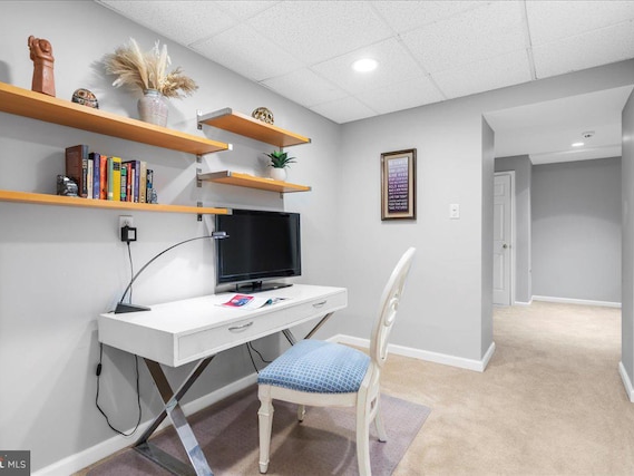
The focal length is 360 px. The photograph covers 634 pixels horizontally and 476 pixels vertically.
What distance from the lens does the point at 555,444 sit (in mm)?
1975

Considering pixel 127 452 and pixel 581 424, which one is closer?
pixel 127 452

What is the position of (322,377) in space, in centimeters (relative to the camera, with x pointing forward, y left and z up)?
(161, -2, -62)

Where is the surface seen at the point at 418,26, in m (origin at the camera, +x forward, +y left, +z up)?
(2.02, -0.56, 1.18)

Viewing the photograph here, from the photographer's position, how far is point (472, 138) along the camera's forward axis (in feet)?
9.96

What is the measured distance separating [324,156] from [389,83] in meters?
0.99

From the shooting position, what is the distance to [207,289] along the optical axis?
2337 mm

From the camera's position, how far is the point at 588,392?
2613mm

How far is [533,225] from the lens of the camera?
6128 mm

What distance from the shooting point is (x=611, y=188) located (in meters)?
5.56

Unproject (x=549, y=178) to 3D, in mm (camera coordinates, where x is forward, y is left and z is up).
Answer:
(6019, -3833, 973)

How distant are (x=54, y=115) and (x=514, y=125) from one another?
352cm

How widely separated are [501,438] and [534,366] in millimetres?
1381

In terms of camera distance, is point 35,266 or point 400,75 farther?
point 400,75

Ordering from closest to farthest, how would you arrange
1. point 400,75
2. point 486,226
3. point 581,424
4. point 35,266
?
point 35,266 → point 581,424 → point 400,75 → point 486,226

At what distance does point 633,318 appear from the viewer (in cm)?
247

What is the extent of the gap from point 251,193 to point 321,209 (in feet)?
3.18

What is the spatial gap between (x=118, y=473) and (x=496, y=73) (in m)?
3.33

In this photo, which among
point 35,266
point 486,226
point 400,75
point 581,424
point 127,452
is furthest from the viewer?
point 486,226

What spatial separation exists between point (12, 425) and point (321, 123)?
10.0 ft

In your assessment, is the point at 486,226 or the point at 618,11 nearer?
the point at 618,11

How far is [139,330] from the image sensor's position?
154 centimetres

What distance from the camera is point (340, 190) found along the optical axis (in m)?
3.76
